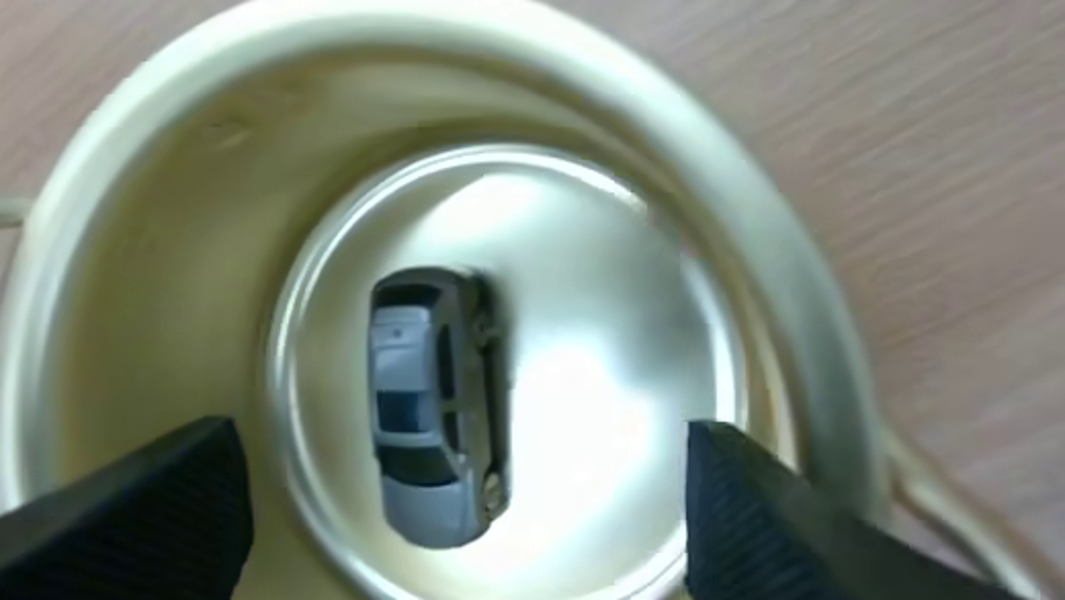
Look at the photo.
The maximum extent of the car is roughly 0.064 metres.
